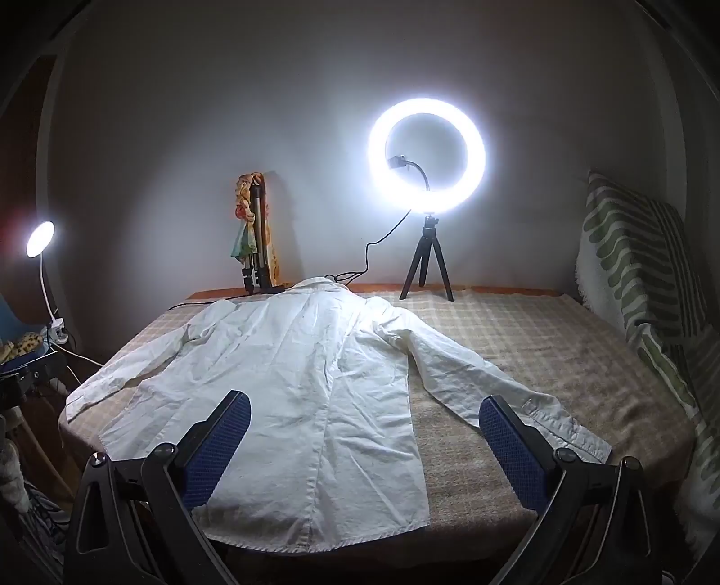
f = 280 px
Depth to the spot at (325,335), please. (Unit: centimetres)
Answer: Roughly 47.6 centimetres.
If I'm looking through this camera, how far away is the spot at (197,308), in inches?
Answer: Roughly 26.7 inches.
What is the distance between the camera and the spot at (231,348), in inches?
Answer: Roughly 18.5 inches.
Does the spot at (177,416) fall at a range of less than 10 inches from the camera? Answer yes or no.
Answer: No.
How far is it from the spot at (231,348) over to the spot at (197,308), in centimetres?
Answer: Roughly 31.2 centimetres.
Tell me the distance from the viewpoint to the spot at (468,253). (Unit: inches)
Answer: Roughly 28.1 inches.
